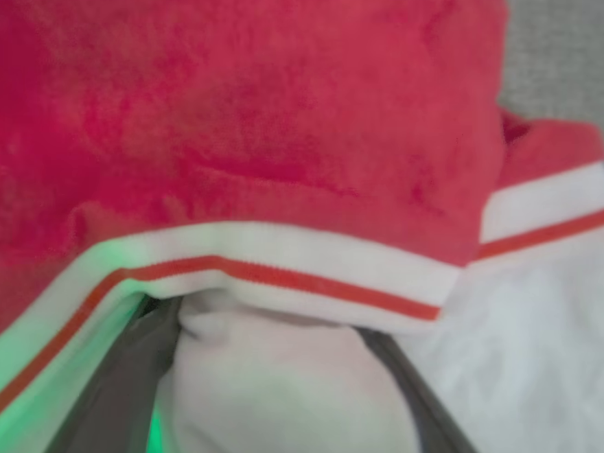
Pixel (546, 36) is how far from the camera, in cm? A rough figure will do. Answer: 10 centimetres
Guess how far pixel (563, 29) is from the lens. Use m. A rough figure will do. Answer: 0.10 metres
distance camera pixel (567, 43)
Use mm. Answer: 100 millimetres
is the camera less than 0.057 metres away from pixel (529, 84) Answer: Nope
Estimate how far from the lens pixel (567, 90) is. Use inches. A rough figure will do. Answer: 4 inches
